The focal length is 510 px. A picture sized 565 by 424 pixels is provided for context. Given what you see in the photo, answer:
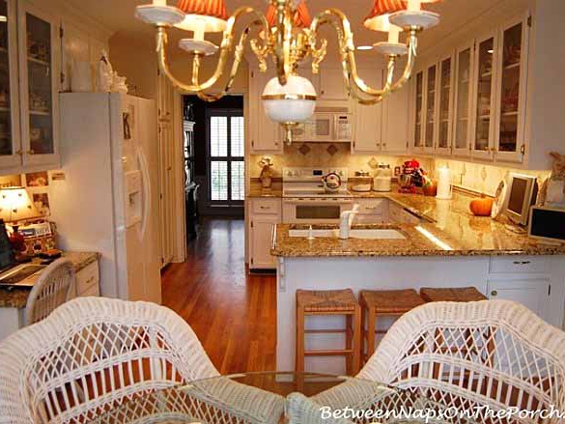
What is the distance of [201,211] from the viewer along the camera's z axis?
1045cm

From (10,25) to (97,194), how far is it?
3.90ft

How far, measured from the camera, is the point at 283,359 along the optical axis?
10.3 ft

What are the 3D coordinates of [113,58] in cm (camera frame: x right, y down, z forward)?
(-182, -165, 554)

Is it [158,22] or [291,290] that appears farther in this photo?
[291,290]

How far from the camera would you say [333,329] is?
309 cm

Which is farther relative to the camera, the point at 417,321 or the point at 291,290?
the point at 291,290

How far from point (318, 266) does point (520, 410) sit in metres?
1.64

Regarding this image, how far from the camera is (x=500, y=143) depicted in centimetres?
360

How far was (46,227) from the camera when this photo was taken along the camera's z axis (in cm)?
351

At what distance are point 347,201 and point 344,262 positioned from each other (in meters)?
2.71

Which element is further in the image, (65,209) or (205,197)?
(205,197)

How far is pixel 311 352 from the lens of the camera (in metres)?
2.81

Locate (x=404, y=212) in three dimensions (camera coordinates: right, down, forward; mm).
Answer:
(1198, 10, 5043)

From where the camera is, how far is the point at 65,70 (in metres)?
3.66

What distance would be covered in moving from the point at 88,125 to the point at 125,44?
198 centimetres

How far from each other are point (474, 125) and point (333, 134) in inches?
88.2

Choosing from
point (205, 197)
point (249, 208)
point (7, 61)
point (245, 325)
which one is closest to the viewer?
point (7, 61)

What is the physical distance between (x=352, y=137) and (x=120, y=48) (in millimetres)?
2757

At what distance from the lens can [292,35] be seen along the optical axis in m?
1.54

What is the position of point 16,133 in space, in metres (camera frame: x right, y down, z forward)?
(-1.58, -0.47, 3.07)

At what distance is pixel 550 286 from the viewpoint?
10.6 ft

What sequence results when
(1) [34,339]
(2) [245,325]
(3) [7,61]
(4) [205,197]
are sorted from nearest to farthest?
(1) [34,339] < (3) [7,61] < (2) [245,325] < (4) [205,197]
